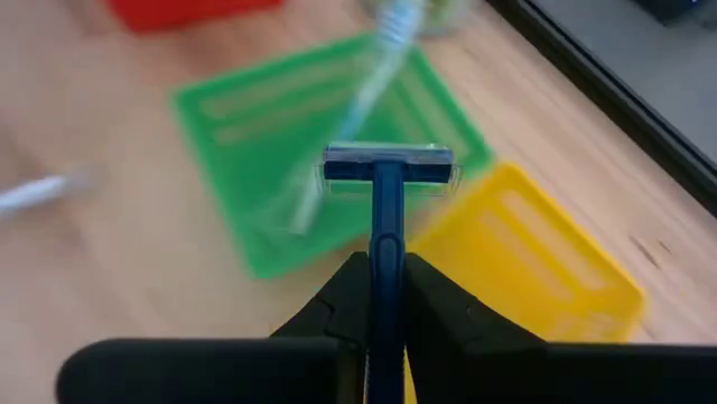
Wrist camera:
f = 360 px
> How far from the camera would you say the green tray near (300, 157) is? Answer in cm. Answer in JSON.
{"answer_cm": 25}
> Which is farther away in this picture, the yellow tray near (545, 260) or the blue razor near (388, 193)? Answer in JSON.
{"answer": "yellow tray"}
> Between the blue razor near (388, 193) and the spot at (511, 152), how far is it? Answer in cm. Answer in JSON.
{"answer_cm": 22}
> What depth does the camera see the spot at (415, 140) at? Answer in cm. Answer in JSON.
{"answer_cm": 26}
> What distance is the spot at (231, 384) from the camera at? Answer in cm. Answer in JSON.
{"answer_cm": 3}
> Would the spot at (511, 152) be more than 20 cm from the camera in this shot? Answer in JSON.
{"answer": true}
